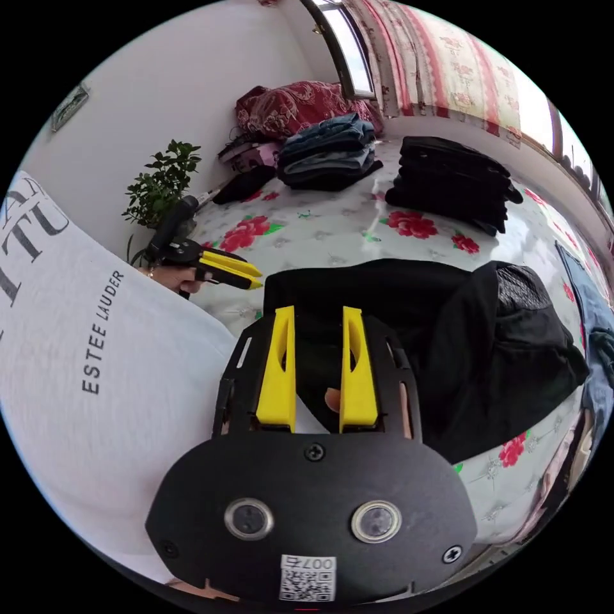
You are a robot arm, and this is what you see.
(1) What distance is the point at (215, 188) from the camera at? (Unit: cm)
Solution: 117.7 cm.
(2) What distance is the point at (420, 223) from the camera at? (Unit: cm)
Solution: 49.3 cm.
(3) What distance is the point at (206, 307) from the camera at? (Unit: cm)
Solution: 50.9 cm.
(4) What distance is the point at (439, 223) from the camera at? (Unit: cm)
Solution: 47.3 cm.
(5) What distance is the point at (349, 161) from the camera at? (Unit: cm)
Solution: 55.0 cm.
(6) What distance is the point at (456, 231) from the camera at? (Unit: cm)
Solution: 44.1 cm.
